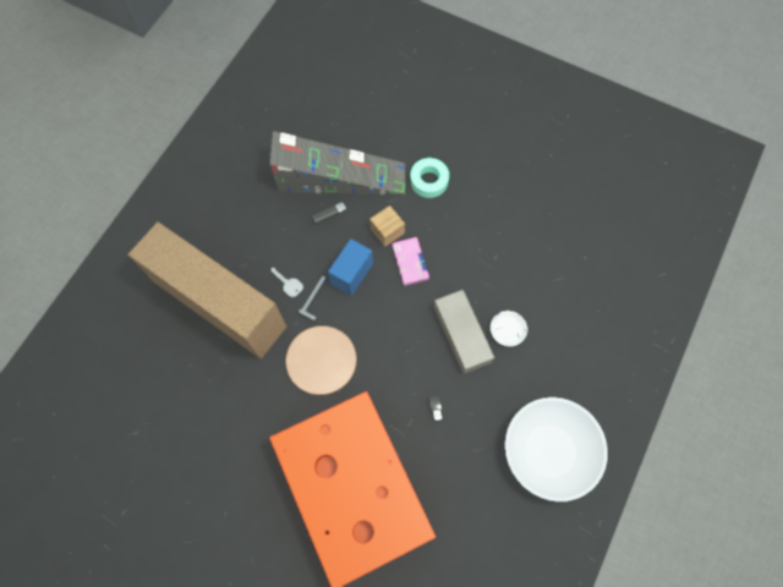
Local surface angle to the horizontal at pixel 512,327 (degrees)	1
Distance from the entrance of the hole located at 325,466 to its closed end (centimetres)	2.4
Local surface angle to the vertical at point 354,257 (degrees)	90
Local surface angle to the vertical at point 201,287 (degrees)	90
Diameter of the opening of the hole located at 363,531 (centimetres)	2.7
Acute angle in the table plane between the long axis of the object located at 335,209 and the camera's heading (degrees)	63
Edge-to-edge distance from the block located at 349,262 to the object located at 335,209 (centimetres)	6.6
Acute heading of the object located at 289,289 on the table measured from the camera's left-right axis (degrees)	43
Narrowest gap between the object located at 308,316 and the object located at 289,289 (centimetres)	1.5
